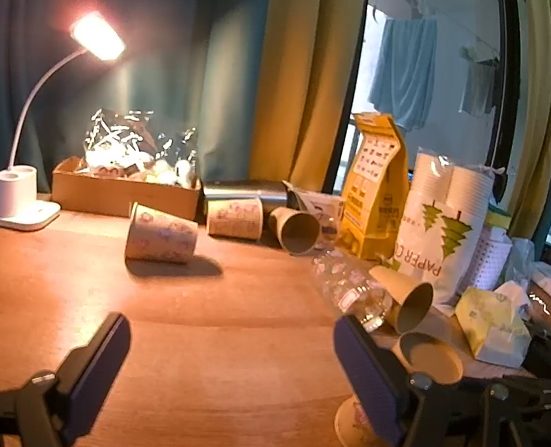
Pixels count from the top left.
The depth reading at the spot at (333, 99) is 0.556 m.
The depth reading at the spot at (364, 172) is 0.566 m.
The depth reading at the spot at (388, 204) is 0.524 m.
